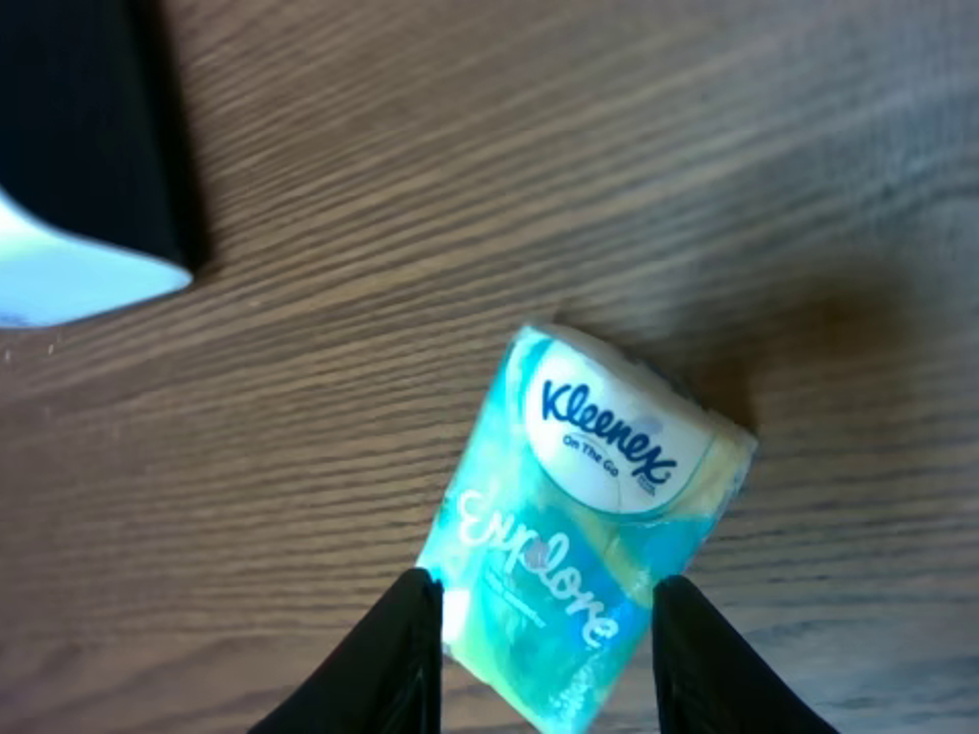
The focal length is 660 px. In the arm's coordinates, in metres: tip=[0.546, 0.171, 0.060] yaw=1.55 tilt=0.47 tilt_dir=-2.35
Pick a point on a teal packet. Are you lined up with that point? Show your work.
Teal packet: at (596, 482)
Going straight down, the gripper lands at: (619, 535)
Gap right in the image ≈ -0.004 m
Gap up in the image ≈ 0.010 m
Image right, in the arm's axes = (cos(yaw), sin(yaw)) = (cos(1.55), sin(1.55)) = (0.021, 1.000)
Image up, in the arm's axes = (-sin(yaw), cos(yaw)) = (-1.000, 0.021)
Move = gap right × image right + gap up × image up = -0.004 × (0.021, 1.000) + 0.010 × (-1.000, 0.021) = (-0.010, -0.004) m
Goal = tip + move = (0.546, 0.171) + (-0.010, -0.004) = (0.536, 0.167) m
Length of the move = √((-0.010)² + (-0.004)²) = 0.011 m
Lined up (within 0.02 m)? 0.011 < 0.02, so yes
